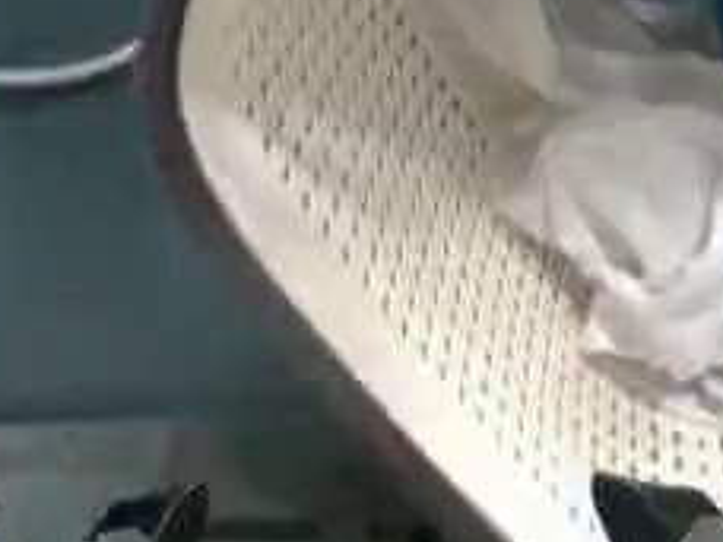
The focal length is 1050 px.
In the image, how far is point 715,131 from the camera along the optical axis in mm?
393

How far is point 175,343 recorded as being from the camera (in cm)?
58.6

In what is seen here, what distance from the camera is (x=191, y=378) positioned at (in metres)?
0.596

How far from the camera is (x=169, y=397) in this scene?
60.6 cm

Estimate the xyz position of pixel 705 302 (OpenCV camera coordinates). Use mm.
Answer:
(136, 12, 414)

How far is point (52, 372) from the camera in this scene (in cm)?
60.6

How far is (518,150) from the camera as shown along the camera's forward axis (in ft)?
1.438

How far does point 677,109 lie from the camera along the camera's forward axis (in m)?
0.398

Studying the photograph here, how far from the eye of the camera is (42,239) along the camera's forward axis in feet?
1.813

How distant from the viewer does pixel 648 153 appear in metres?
0.400
